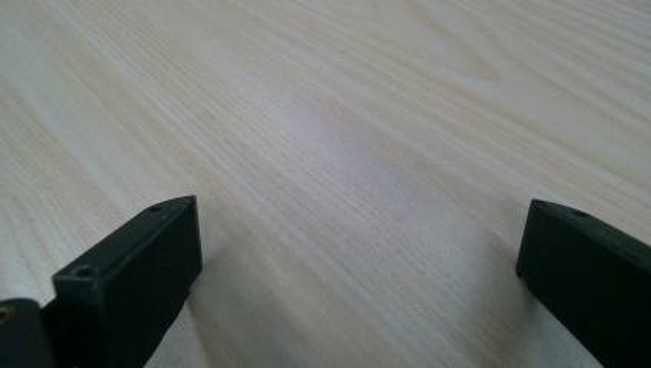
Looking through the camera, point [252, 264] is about 10 centimetres away.
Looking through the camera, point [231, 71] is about 13 centimetres away.
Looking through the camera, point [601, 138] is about 12 centimetres away.
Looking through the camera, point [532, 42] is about 14 centimetres away.
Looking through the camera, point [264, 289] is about 10 centimetres away.
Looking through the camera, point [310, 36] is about 14 centimetres away.
